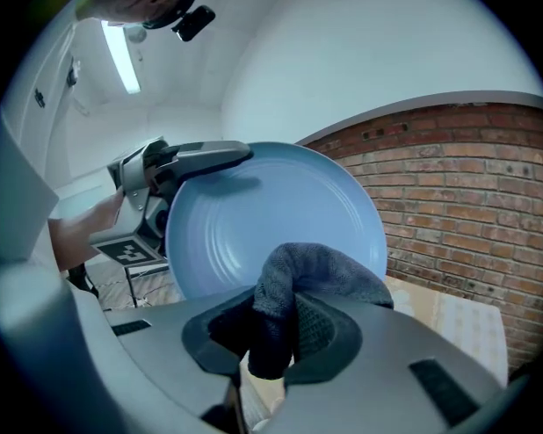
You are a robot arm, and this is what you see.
<question>Which is closer to the camera if you compare pixel (236, 102) and pixel (372, 262)?
A) pixel (372, 262) B) pixel (236, 102)</question>
<answer>A</answer>
<question>Which is closer to the camera if you compare pixel (342, 209) and pixel (250, 152)?
A) pixel (342, 209) B) pixel (250, 152)</question>
<answer>B</answer>
<question>Which is closer to the camera if you compare pixel (240, 123) and pixel (204, 218)?
A) pixel (240, 123) B) pixel (204, 218)</question>
<answer>B</answer>
<question>camera to pixel (352, 211) distance pls
A) 17.1 cm B) 33.2 cm</question>
<answer>A</answer>
<question>What is the direct line distance between pixel (250, 152) and pixel (240, 123)?
A) 199.7 cm B) 124.7 cm</question>
<answer>A</answer>
<question>What's the distance between pixel (372, 262) and pixel (342, 209)?
A) 14.3 cm B) 8.4 cm C) 5.0 cm D) 2.9 cm</question>
<answer>B</answer>
